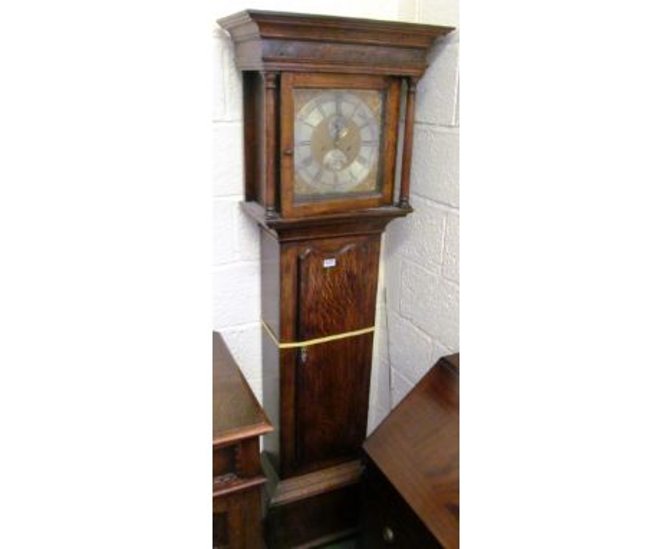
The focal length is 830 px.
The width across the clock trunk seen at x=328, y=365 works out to 1 foot.
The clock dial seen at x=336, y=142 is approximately 1 foot in width.
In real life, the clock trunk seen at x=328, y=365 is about 2 feet long.
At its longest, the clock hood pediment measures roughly 2 feet.
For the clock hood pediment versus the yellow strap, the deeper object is the yellow strap.
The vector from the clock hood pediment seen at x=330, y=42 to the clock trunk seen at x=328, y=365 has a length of 3 feet.
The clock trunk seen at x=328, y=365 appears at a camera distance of 8 feet.
